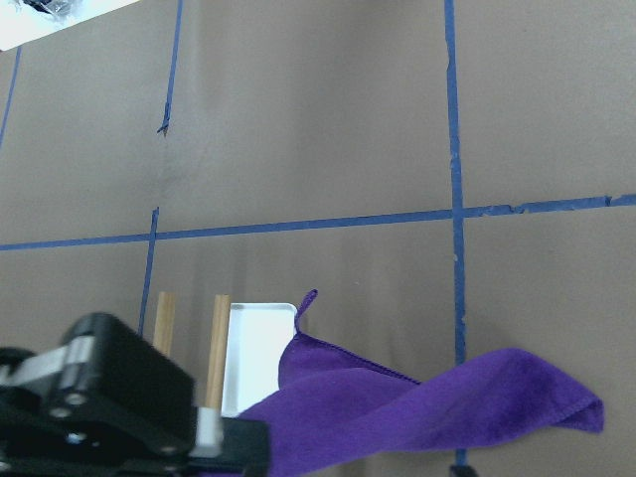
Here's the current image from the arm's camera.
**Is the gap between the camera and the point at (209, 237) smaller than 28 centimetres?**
no

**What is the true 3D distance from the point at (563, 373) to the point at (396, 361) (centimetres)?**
14.7

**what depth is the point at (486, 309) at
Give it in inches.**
16.9

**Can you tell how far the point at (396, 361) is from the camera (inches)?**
17.9

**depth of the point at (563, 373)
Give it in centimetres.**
38.6

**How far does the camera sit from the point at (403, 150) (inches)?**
19.7

